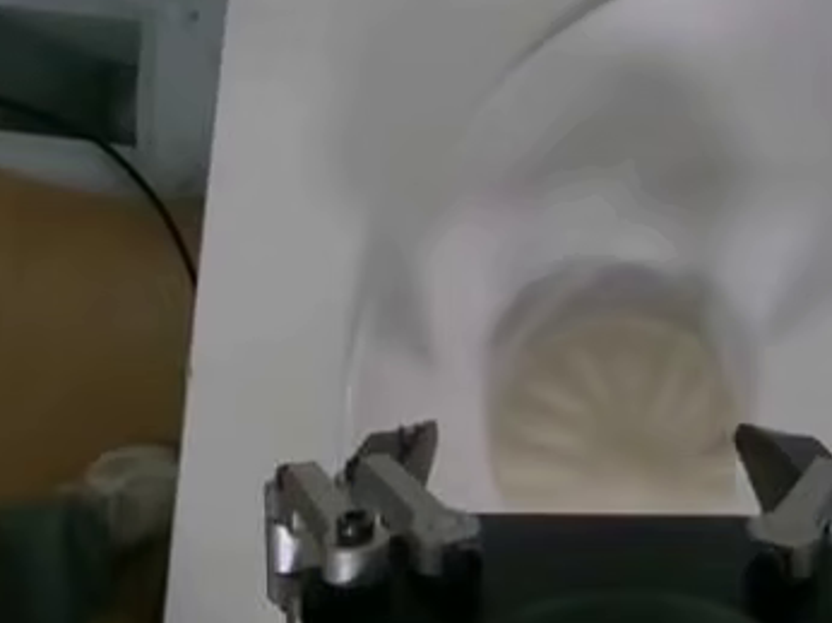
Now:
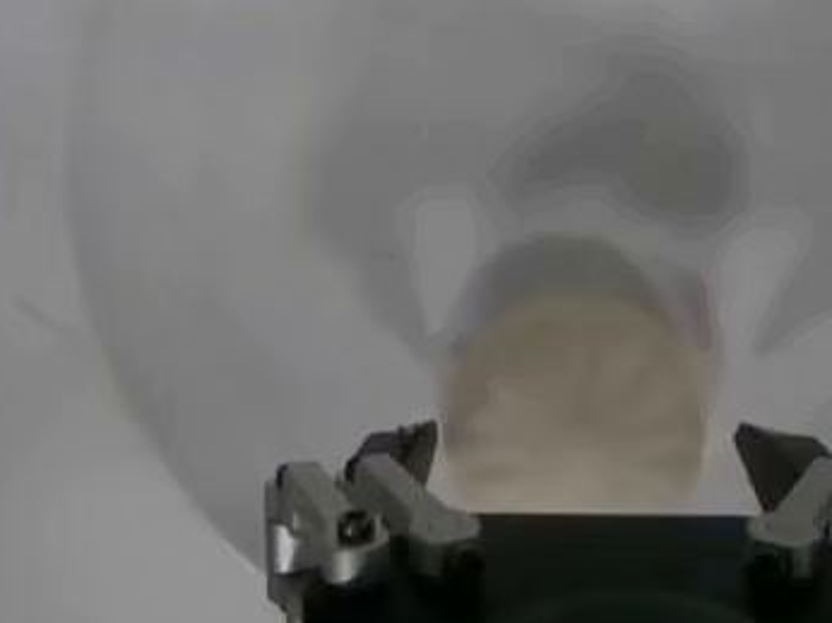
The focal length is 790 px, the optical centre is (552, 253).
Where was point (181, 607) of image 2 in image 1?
out of view
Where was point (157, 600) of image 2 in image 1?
out of view
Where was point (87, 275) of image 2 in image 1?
hidden
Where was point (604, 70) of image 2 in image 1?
out of view
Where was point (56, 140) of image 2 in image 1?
[320, 421]
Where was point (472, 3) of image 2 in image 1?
[708, 291]
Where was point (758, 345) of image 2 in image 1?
out of view
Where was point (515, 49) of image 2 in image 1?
[748, 331]
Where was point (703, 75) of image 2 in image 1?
out of view
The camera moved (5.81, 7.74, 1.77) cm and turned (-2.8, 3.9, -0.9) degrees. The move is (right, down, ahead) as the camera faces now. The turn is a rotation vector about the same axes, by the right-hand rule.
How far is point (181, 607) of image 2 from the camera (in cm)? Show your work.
In image 1: out of view, so can't triangulate
Estimated depth ~ 25.6 cm
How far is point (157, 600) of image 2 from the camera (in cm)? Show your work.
In image 1: out of view, so can't triangulate
Estimated depth ~ 25.5 cm
